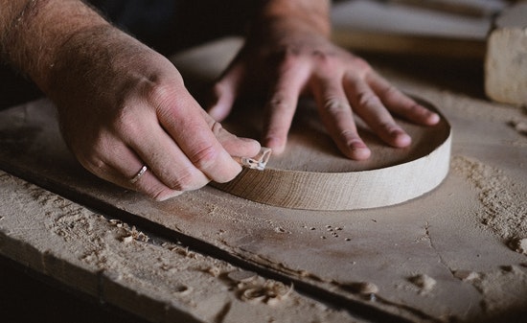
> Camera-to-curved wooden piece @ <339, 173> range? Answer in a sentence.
Judging by eye, the curved wooden piece @ <339, 173> is 77.9 cm from the camera.
